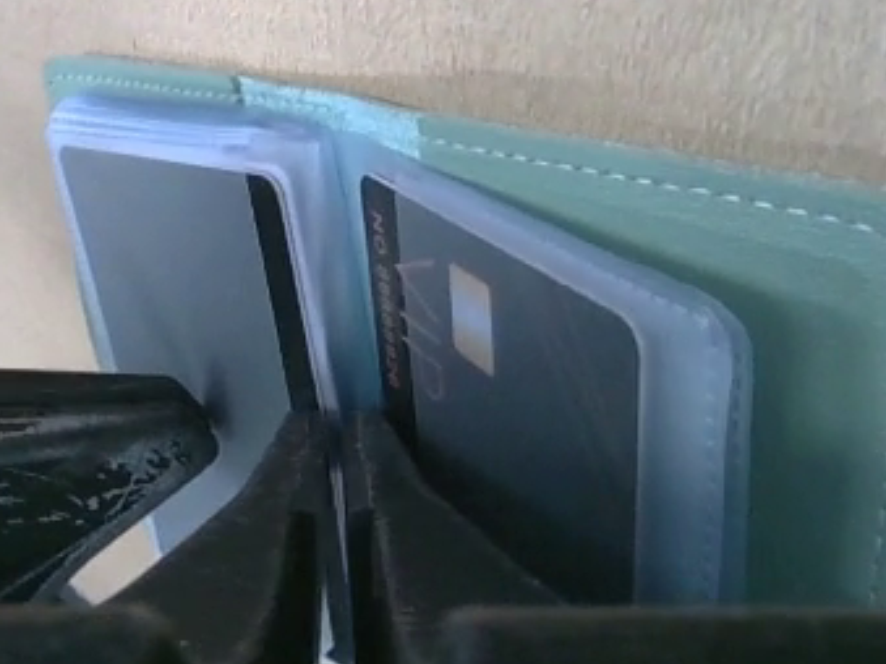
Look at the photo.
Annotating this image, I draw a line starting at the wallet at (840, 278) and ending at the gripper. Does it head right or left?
left
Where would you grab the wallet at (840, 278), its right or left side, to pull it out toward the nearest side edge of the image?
right
